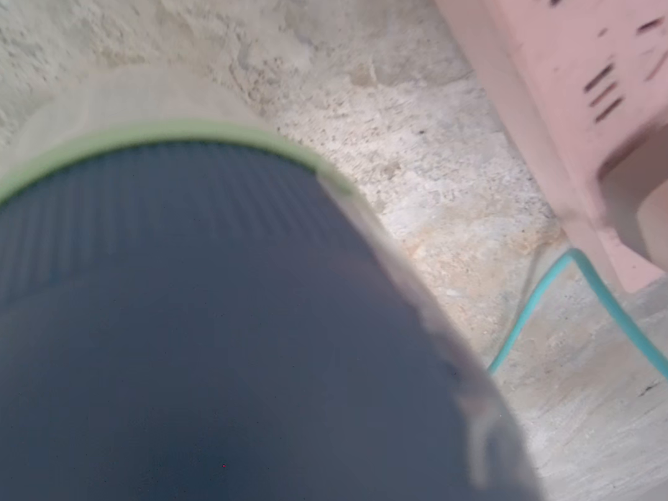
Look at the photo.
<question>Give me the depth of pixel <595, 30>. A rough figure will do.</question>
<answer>12 cm</answer>
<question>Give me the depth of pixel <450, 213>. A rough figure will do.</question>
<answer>18 cm</answer>
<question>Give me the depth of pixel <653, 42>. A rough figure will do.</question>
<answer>13 cm</answer>
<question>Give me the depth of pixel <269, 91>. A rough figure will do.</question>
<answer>12 cm</answer>
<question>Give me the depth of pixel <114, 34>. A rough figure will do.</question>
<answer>9 cm</answer>
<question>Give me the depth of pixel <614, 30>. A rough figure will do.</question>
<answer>12 cm</answer>
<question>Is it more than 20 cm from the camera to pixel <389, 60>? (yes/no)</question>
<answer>No</answer>
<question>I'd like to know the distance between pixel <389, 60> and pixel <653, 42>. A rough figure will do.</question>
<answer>6 cm</answer>
